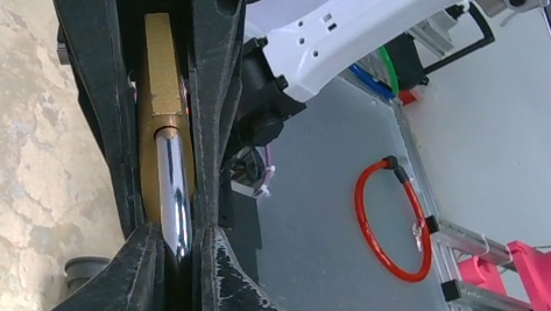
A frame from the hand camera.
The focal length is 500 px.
Check whether the distance from the camera to the spot at (x=496, y=260) exceeds 200 centimetres.
Answer:
nope
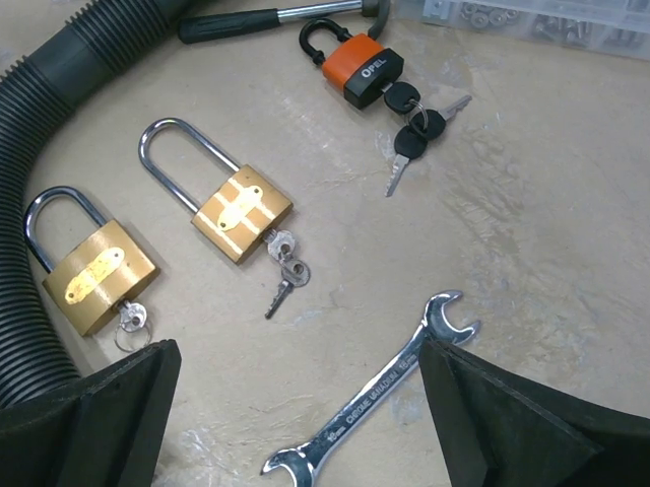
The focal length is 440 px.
Check whether the distance from the camera to the spot at (x=153, y=360) exceeds 9 centimetres.
Answer:
yep
